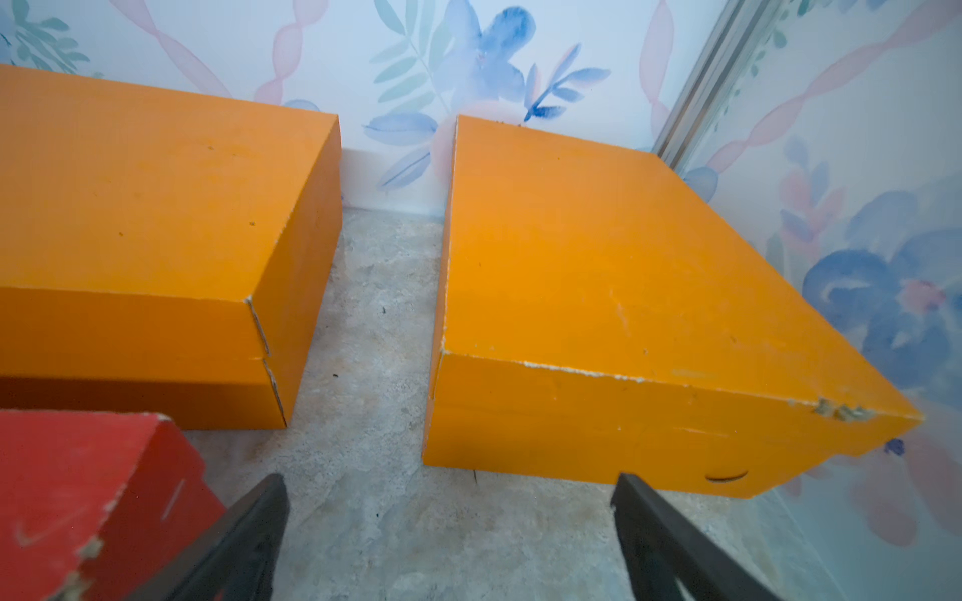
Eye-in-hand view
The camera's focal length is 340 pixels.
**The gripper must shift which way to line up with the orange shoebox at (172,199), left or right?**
Left

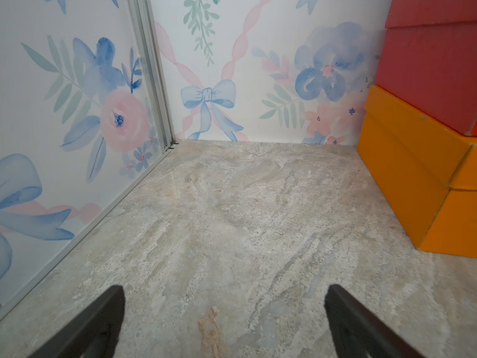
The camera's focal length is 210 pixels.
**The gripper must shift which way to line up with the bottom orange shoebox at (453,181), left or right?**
Right

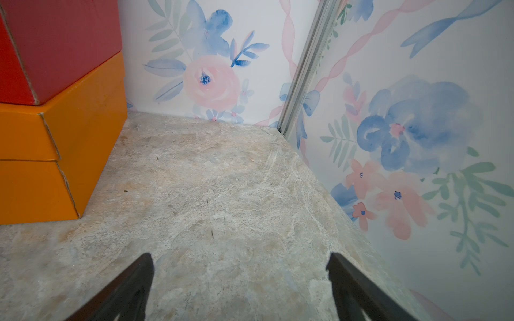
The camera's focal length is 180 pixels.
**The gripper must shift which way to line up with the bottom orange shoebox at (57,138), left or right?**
Left

